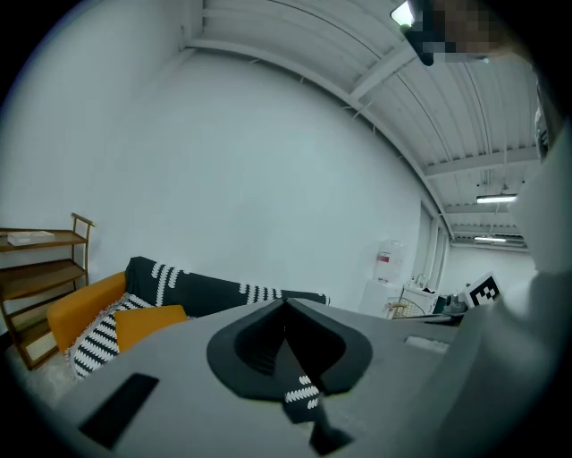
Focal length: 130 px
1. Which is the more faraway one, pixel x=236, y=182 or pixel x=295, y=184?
pixel x=295, y=184
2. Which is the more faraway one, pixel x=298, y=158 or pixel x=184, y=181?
pixel x=298, y=158
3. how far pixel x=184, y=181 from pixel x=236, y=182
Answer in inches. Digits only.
14.5
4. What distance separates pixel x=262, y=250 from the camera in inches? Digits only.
38.5
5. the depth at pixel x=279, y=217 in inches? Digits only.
40.0
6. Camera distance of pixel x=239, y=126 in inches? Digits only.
35.4
